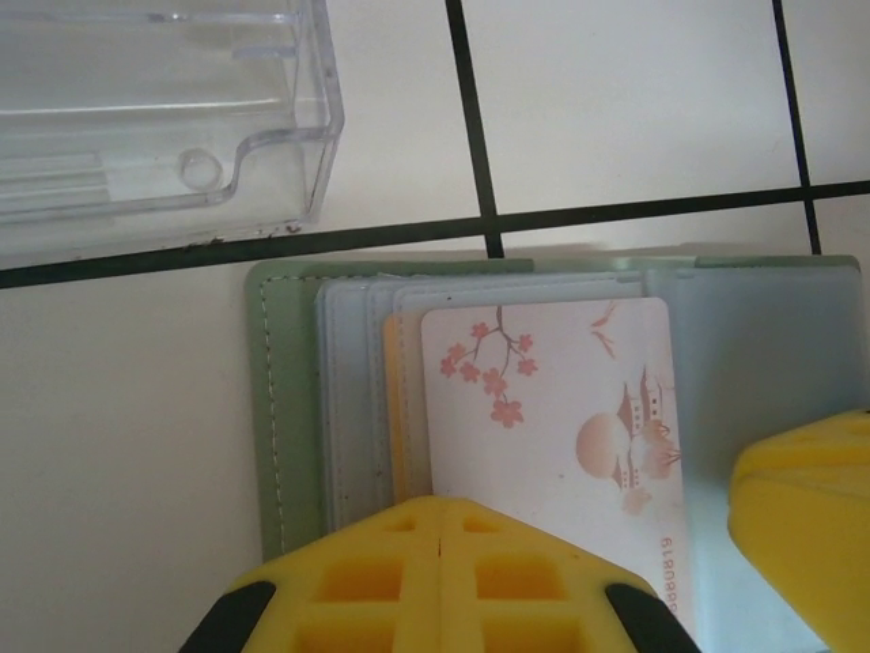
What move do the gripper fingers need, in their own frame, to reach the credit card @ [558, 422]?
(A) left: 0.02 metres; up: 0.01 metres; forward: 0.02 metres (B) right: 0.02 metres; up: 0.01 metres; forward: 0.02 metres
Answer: (B)
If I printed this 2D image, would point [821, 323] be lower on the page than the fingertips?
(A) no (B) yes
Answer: (A)
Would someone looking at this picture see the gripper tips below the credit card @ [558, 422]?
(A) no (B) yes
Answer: (B)
